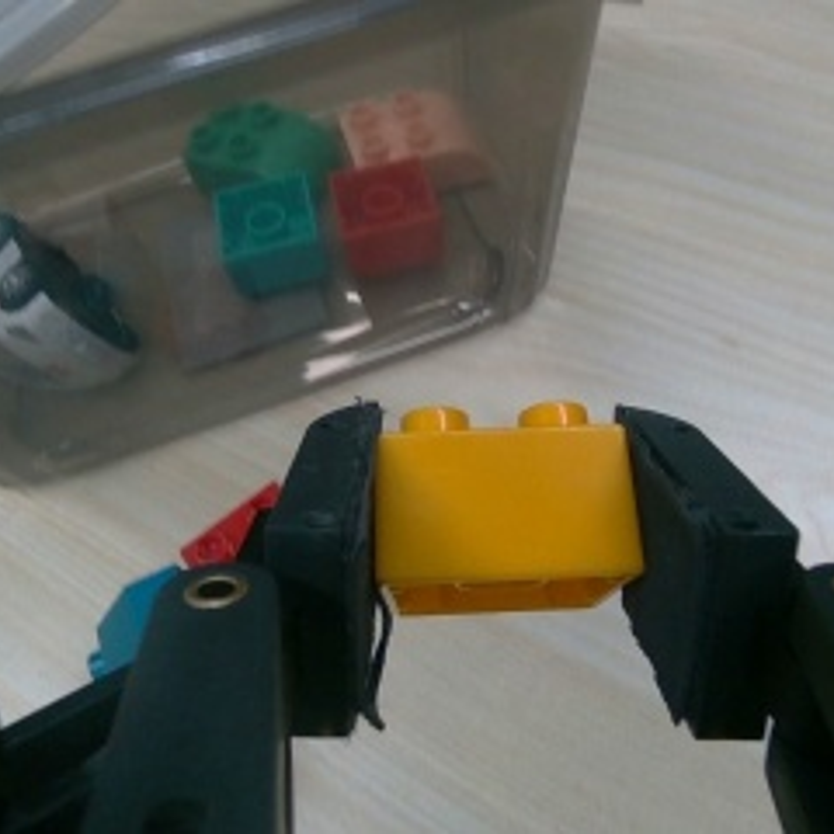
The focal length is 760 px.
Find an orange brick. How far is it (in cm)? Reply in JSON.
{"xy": [505, 505], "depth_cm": 9.3}
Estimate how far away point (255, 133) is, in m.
0.143
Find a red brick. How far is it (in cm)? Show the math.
Pixel: (387, 213)
Endpoints: (337, 228), (440, 209)
Apparent size = sqrt((440 - 337)**2 + (228 - 209)**2) = 105 px
Real size ~ 2.5 cm
Depth = focal length * real size / apparent size = 760 * 2.5 / 105 = 18.1 cm
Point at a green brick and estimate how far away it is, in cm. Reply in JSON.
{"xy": [251, 147], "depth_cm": 14.6}
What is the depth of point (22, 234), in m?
0.147
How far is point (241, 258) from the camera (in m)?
0.172
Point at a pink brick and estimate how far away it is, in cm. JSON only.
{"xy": [422, 133], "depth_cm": 16.1}
